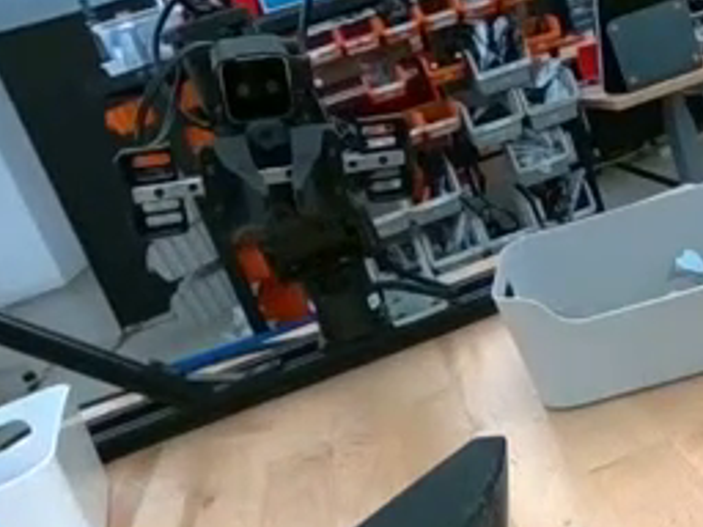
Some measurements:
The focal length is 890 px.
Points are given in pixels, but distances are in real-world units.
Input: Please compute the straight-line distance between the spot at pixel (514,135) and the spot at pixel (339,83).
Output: 0.47 m
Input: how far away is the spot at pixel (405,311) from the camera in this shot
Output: 0.79 m
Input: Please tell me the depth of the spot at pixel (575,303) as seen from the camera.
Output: 0.63 m
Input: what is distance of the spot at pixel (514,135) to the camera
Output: 2.30 m
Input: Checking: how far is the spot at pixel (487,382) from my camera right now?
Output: 0.63 m
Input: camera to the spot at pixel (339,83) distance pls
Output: 2.37 m
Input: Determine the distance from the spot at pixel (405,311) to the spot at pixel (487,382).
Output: 0.17 m
